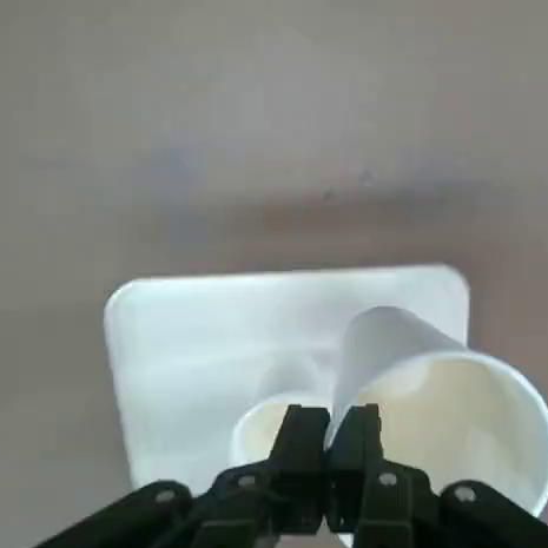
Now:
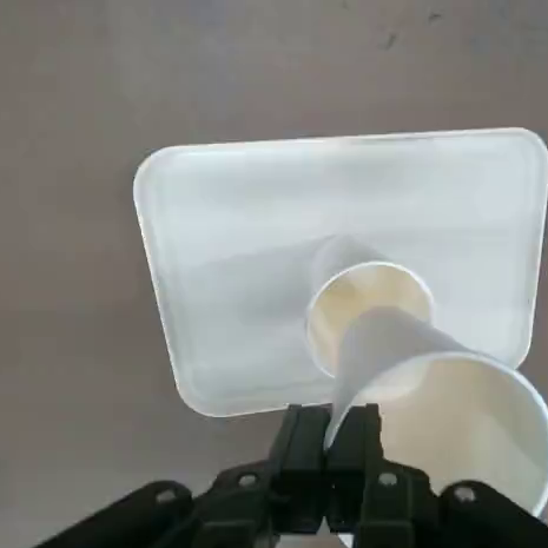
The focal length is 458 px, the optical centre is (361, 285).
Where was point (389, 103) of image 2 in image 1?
[329, 243]
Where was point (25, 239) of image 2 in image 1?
[11, 350]
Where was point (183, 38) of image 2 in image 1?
[156, 194]
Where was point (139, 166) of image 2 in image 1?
[112, 294]
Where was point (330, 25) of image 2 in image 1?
[278, 183]
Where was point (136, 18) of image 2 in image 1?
[118, 179]
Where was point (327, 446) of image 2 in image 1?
on the gripper
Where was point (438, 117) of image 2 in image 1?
[372, 254]
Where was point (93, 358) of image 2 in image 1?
[62, 452]
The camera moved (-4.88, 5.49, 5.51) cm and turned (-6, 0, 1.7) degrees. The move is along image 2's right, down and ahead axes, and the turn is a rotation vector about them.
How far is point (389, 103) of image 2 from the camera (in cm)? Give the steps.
Match in image 1: (329, 243)
Lens distortion: small
Without the rotation = (329, 243) rotated by (6, 0, -1.7) degrees = (327, 195)
Disparity in y = 195 - 103 = 92 px
Pixels from centre = 195 - 285 = -90 px
Depth = (focal length * move down - pixels from centre * move ahead) / disparity = (458 * 5.49 - (-90) * 5.51) / 92 = (2514.42 - (-495.9)) / 92 = 3010.32 / 92 = 32.7 cm
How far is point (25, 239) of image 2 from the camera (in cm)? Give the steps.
Match in image 1: (11, 350)
Lens distortion: small
Without the rotation = (11, 350) rotated by (6, 0, -1.7) degrees = (16, 312)
Disparity in y = 312 - 239 = 73 px
Pixels from centre = 312 - 285 = 27 px
Depth = (focal length * move down - pixels from centre * move ahead) / disparity = (458 * 5.49 - 27 * 5.51) / 73 = (2514.42 - 148.77) / 73 = 2365.65 / 73 = 32.4 cm
